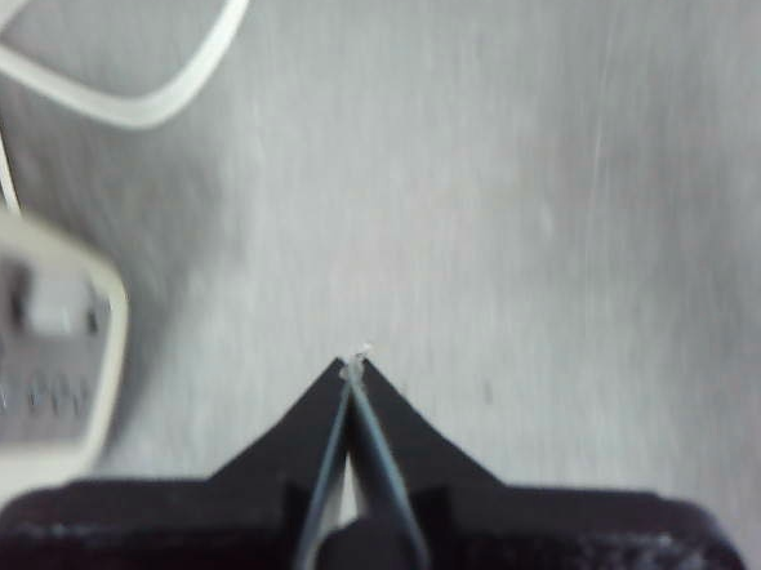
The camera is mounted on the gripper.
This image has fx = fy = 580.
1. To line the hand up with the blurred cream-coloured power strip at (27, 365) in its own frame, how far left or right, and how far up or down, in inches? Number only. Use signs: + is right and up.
(-6.1, -2.9)
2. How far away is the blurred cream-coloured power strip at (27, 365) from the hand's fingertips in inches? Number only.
8.2
